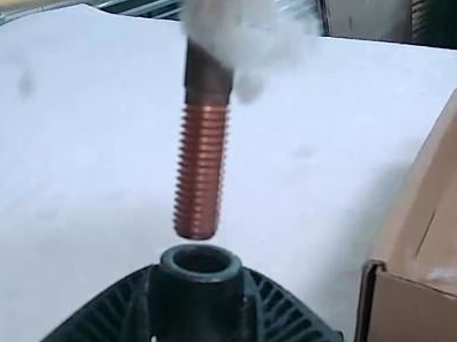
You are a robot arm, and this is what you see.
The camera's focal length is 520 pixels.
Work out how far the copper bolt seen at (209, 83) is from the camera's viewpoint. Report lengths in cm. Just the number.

9.2

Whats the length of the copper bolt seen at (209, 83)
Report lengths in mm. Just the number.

35

